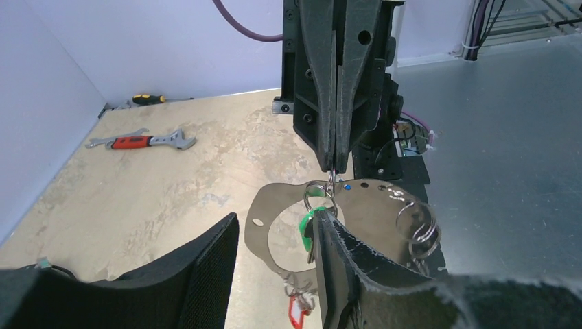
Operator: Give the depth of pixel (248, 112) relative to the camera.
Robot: About 73.1 cm.
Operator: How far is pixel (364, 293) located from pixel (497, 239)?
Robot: About 44.4 cm.
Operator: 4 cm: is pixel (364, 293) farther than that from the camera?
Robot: Yes.
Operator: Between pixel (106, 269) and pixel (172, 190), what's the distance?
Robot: About 17.8 cm.
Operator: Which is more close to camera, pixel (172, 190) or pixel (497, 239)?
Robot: Pixel (497, 239).
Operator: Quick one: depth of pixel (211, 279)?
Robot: About 9.5 cm.
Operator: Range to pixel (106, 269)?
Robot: About 50.4 cm.
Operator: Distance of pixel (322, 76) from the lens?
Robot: About 16.2 cm.
